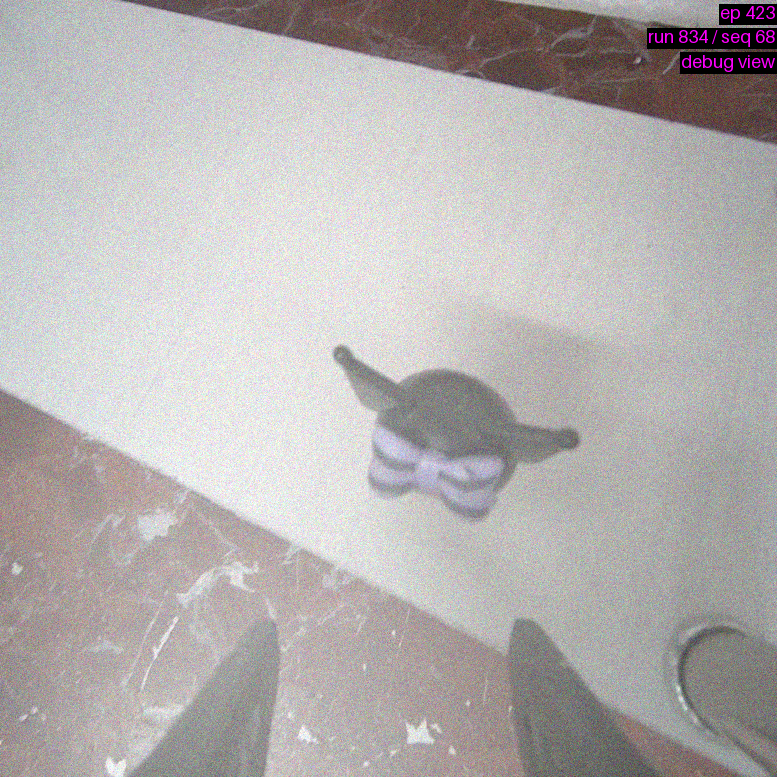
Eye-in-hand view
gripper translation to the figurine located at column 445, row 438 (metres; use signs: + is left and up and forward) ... (-0.01, 0.03, 0.02)
